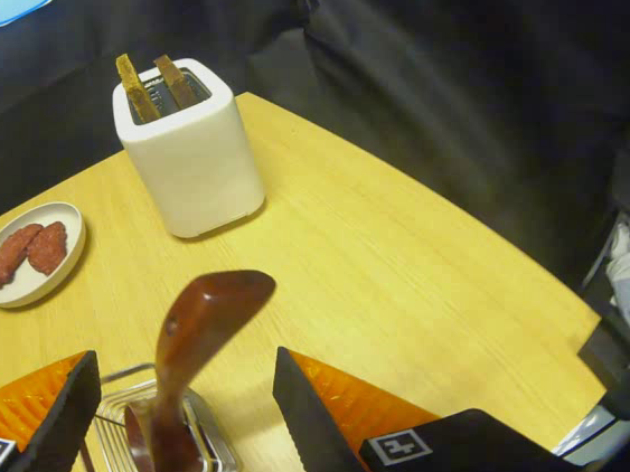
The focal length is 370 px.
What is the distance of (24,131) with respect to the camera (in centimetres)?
49.1

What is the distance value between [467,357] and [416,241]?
0.14 meters

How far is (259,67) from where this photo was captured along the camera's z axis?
0.73 metres

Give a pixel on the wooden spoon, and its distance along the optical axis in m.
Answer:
[195,349], 0.111 m

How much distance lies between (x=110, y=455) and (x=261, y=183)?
1.118 feet

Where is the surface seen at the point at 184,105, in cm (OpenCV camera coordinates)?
(-11.8, -14.2, 30.6)

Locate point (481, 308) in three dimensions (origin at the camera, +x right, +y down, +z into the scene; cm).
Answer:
(15.5, 7.2, 29.1)

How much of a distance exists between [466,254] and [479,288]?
0.04 m

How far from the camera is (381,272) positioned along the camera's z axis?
33.2 cm

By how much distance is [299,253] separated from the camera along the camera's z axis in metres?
0.36

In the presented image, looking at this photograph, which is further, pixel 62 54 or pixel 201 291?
pixel 62 54

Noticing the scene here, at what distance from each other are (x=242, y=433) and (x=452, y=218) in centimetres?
30.0

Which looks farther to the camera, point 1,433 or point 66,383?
point 66,383

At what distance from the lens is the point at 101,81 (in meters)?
0.55

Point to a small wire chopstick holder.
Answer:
(114, 447)

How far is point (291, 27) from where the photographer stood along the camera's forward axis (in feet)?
2.32

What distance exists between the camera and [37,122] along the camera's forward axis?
0.50 meters

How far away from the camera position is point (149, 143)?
28.0cm

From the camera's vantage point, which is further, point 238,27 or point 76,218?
point 238,27
